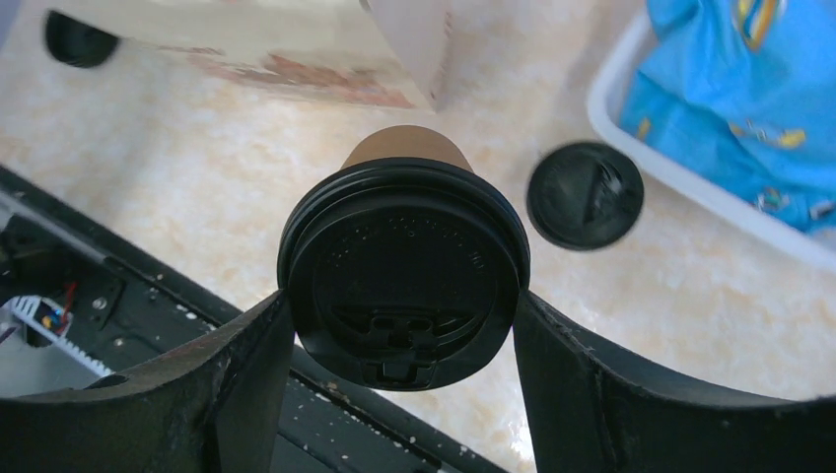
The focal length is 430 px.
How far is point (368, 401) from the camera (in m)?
0.460
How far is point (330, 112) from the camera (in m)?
0.487
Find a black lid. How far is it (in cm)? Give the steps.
Position in the image: (588, 186)
Edges: (527, 196), (643, 196)
Span in pixels = 643 - 527 = 116 px
True span ≈ 8.5 cm
Distance = focal length * true span / span in pixels = 430 * 8.5 / 116 = 31.5 cm
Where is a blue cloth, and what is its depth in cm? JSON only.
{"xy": [730, 105], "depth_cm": 30.8}
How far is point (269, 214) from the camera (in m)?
0.495
